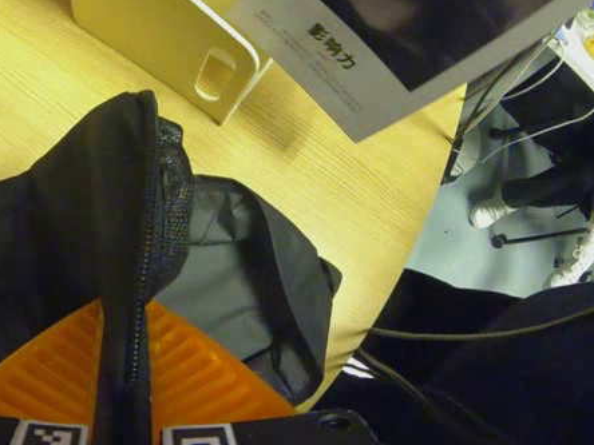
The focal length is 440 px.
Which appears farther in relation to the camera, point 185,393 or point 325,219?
point 325,219

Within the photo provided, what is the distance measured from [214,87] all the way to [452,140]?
37.4 centimetres

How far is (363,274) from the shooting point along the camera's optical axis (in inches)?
18.98

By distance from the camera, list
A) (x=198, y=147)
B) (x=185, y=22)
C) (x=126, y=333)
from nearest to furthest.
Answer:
1. (x=126, y=333)
2. (x=185, y=22)
3. (x=198, y=147)

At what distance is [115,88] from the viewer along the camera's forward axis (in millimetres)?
387

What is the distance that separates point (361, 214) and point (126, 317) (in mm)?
393

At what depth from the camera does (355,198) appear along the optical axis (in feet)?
1.616

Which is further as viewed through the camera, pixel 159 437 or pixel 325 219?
pixel 325 219

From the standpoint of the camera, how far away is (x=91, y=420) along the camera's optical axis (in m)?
0.081

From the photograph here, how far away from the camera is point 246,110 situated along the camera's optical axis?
0.449m

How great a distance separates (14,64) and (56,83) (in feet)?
0.185

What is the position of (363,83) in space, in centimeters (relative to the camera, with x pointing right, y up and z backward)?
(5.3, 10.7, -29.2)

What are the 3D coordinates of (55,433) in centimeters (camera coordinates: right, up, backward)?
(-4.2, -5.2, -6.9)

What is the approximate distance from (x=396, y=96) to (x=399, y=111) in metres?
0.013

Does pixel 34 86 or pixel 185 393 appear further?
pixel 34 86

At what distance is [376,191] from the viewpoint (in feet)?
1.671

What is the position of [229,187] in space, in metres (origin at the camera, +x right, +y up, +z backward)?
(-0.058, 0.034, -0.367)

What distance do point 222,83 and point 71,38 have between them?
18.2cm

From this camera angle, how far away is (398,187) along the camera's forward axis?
52.7 centimetres

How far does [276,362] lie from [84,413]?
0.304 m

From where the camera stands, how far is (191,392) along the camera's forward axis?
0.338ft

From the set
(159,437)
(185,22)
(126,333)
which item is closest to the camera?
(159,437)

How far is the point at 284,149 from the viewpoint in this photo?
0.461m
